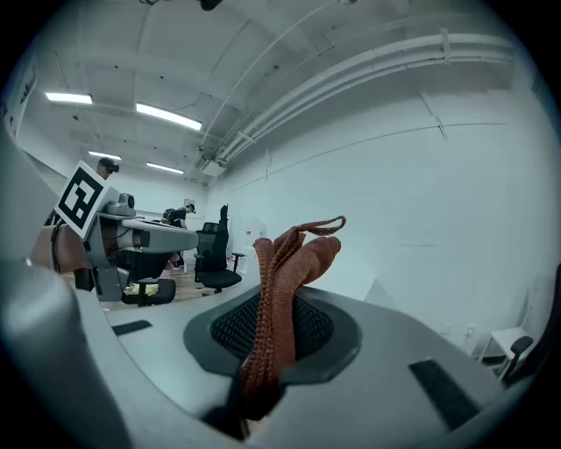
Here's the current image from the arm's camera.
The estimated depth of the rust cloth located at (296, 253) from the camera is 0.10 m.
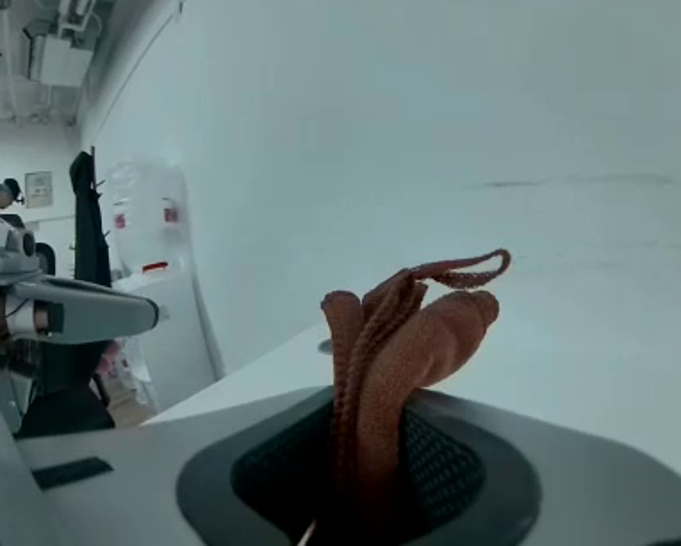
The estimated depth of the cloth located at (389, 343) from the camera is 0.10 m.
